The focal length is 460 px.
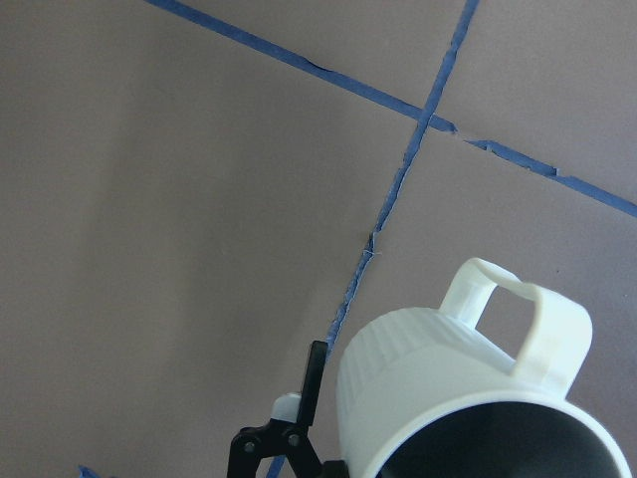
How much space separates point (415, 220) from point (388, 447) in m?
0.28

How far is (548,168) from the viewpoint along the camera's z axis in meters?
0.40

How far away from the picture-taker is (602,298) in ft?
1.37

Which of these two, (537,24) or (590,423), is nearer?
(590,423)

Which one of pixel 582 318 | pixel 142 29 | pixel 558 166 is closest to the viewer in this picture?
pixel 582 318

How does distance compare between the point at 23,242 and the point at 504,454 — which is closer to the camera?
the point at 504,454

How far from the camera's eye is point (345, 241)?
15.61 inches

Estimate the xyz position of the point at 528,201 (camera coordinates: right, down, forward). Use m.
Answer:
(0.182, -0.035, 0.403)

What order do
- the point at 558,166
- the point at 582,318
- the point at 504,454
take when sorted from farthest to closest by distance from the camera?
the point at 558,166
the point at 504,454
the point at 582,318

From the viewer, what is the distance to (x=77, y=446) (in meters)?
0.40

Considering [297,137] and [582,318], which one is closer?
[582,318]

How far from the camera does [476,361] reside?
16.5 centimetres

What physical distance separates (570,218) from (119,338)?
404 mm

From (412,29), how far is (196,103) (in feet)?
0.61

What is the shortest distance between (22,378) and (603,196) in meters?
0.53

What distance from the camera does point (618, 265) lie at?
0.41m

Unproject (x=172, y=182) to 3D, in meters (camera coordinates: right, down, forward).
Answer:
(-0.121, -0.049, 0.382)

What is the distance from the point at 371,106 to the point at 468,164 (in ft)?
0.32

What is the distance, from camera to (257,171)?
0.39 m

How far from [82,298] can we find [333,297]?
211 millimetres

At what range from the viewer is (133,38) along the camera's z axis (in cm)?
36.8

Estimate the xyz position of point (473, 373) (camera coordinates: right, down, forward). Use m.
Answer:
(0.052, 0.045, 0.156)

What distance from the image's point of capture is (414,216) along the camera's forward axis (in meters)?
0.40
